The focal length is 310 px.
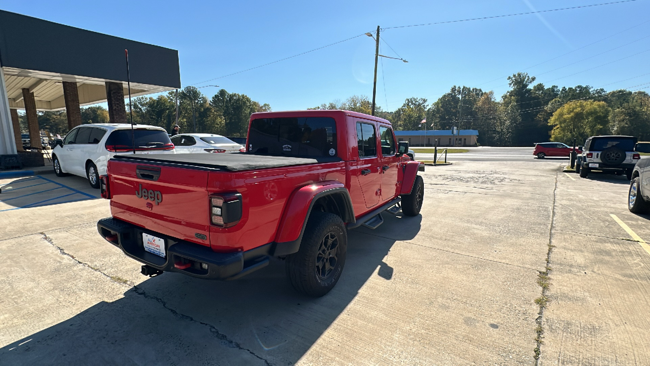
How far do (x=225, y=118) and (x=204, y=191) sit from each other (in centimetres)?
6439

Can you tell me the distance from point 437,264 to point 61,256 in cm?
482

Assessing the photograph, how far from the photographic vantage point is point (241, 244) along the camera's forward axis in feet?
7.63

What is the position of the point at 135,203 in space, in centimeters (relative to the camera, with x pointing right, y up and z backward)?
(-175, -19, -286)

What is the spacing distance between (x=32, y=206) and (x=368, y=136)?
708 centimetres

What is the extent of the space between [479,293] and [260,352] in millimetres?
2266

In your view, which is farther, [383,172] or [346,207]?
[383,172]

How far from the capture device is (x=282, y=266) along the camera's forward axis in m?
3.86

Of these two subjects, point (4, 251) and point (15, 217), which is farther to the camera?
point (15, 217)

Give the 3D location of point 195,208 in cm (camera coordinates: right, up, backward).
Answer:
(-97, -19, -233)

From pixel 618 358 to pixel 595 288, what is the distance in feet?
4.33

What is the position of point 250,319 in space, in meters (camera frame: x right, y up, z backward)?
(-0.66, -1.20, -2.75)

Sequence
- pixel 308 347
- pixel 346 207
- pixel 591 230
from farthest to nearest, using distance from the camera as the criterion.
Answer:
pixel 591 230 → pixel 346 207 → pixel 308 347

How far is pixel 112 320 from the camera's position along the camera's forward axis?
2695 millimetres

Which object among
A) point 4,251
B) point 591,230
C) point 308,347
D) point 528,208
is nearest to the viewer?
point 308,347

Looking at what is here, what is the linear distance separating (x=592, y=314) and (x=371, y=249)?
7.93 ft

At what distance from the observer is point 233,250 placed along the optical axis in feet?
7.57

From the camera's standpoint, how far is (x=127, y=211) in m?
2.96

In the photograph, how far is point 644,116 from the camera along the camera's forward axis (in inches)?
2077

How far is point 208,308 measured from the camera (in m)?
2.92

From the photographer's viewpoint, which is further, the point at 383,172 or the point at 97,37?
the point at 97,37

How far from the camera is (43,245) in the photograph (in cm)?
436

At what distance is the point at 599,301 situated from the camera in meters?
3.06
